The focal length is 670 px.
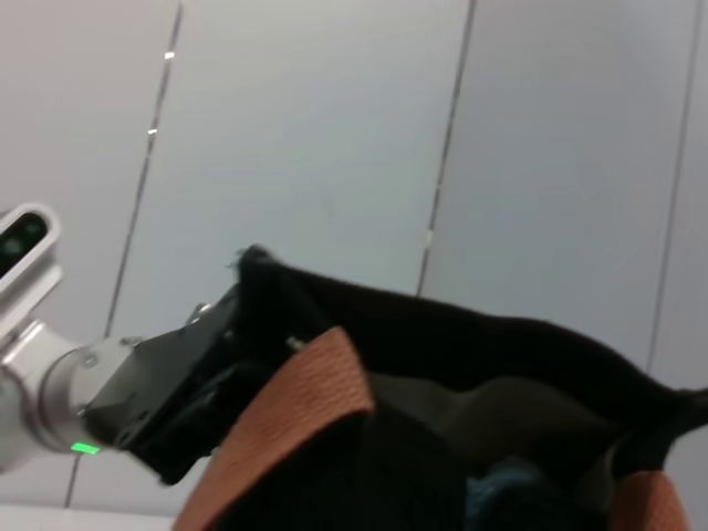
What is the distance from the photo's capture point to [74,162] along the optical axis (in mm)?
768

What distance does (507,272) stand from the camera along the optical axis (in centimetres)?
80.8

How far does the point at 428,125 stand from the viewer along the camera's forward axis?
0.956 m

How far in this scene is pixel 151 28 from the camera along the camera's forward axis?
0.798 m

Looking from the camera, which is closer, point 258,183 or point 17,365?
point 17,365

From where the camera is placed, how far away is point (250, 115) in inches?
33.52

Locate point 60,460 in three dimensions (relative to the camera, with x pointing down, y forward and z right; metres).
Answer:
(0.217, 0.758, -0.337)

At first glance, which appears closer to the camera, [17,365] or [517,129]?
[17,365]

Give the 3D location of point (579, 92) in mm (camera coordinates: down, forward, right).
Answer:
(-199, 767, 248)

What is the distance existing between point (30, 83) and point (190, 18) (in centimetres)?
20.0

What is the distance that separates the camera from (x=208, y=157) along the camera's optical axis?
0.831 meters

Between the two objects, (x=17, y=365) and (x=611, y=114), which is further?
(x=611, y=114)

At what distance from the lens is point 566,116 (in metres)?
0.775

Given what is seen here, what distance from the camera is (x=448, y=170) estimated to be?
0.954 metres

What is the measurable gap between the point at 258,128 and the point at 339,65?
144 mm

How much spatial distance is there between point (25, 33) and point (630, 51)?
65.2 cm

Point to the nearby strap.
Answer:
(288, 419)

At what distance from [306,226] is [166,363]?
0.635m
